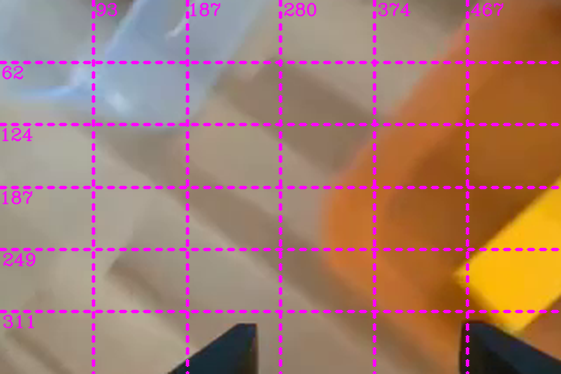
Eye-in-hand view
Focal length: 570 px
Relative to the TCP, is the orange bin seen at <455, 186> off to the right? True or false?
True.

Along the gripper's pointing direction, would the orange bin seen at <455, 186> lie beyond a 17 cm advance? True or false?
False.

